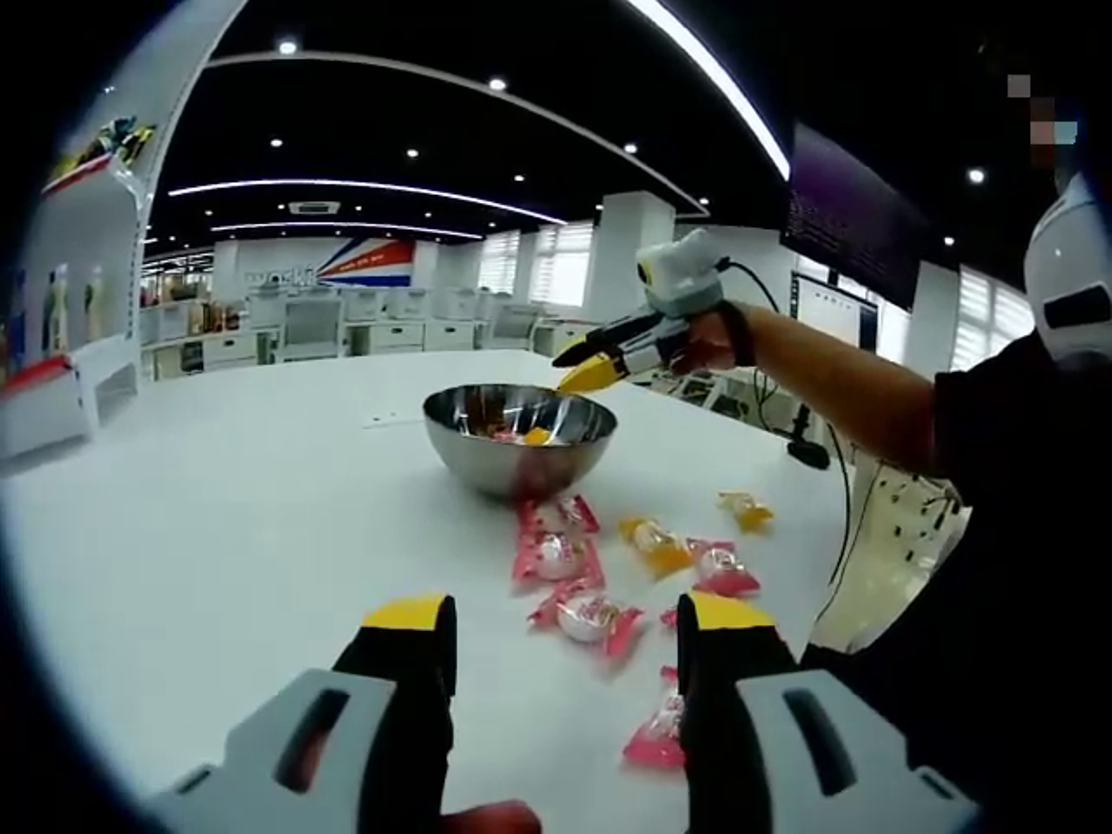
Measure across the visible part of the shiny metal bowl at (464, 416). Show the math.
Actual span ≈ 15.7 cm
Opposite edges: (431, 441), (607, 441)
Span in pixels = 607 - 431 = 176 px
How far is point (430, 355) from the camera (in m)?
1.078
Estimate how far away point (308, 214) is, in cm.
443.8
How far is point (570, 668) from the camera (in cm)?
18.8
